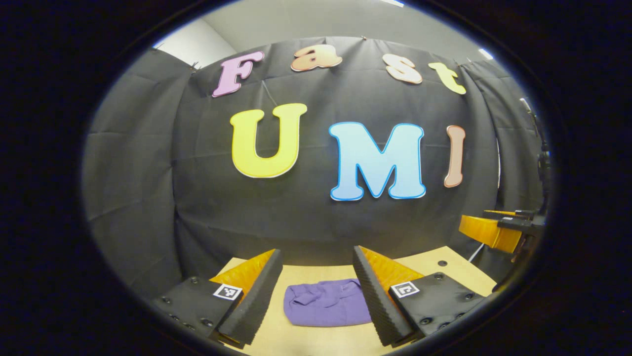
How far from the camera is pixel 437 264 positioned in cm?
49.0

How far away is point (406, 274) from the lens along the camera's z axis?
0.258ft

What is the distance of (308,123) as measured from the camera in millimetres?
555

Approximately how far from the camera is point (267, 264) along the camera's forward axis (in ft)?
0.353

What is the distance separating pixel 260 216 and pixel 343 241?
374 mm

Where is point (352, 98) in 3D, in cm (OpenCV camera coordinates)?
(13.8, -36.0, 51.4)

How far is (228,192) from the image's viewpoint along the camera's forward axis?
63.6 cm

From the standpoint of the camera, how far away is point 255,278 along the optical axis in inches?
3.28

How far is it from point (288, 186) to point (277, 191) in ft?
0.166

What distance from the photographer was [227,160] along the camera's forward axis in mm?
626

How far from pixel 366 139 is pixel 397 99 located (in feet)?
0.842

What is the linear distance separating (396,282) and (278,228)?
618mm

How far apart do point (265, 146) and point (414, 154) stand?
0.584 m

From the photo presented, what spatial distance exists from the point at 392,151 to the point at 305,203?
396 mm

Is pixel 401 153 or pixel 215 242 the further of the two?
pixel 215 242

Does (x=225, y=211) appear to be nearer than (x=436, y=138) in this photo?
No

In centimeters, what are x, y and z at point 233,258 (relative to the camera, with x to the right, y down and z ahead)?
(-44.4, 46.5, 66.5)

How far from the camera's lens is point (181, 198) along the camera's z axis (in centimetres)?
65.7

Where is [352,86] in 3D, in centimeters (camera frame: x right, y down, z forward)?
(14.0, -42.7, 50.5)

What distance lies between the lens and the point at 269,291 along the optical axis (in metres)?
0.089
